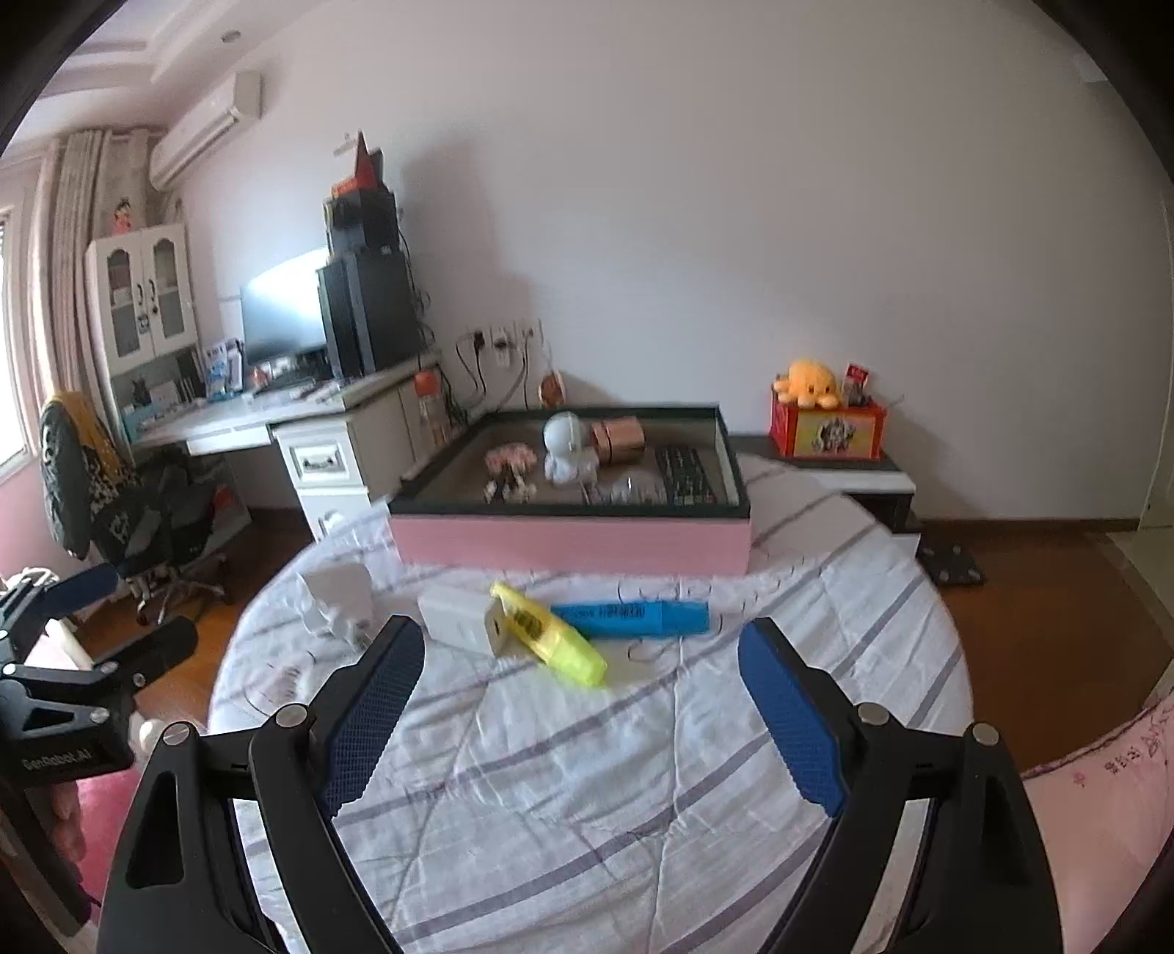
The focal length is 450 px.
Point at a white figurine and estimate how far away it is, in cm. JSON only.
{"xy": [572, 461], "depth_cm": 43.0}
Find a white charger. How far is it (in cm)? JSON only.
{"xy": [458, 617], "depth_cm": 25.5}
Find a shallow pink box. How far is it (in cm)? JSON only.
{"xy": [442, 518], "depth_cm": 33.0}
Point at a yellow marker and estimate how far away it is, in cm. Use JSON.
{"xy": [556, 641], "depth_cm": 25.0}
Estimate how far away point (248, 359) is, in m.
1.381
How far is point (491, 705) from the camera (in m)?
0.228
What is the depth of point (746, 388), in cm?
129.9
